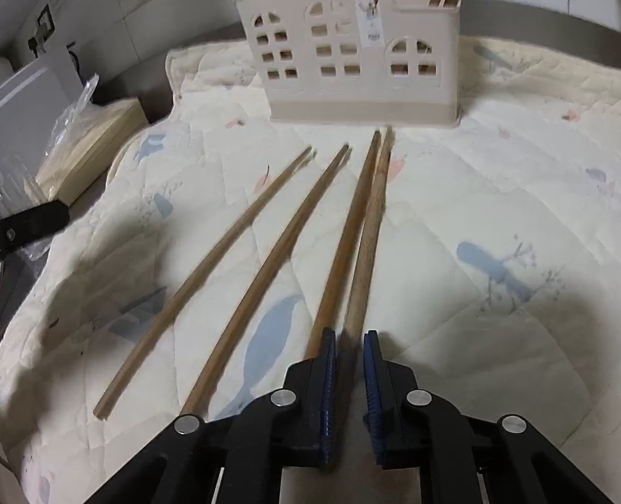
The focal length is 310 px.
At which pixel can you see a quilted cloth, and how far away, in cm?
(549, 201), 15.3 cm

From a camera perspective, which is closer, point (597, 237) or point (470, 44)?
point (597, 237)

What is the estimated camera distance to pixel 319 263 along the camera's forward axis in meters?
0.164

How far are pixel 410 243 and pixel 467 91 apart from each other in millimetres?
226

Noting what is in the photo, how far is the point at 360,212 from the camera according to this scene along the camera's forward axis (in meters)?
0.180

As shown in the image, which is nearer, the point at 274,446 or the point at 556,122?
the point at 274,446

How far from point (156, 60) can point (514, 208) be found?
1.762 ft

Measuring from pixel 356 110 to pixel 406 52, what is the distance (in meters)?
0.073

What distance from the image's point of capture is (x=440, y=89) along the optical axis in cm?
21.0

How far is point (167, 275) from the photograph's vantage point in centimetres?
19.0

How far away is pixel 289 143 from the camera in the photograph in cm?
26.7

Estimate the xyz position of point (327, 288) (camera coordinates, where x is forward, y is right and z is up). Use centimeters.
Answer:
(14.8, 0.8, -1.8)

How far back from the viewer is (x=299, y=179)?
223mm

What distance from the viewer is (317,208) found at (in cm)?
19.4

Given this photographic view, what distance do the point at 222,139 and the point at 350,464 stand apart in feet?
1.024

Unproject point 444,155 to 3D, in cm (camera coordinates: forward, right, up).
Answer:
(20.5, 9.6, 7.2)

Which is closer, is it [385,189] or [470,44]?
[385,189]

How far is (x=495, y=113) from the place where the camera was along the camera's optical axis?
0.776ft
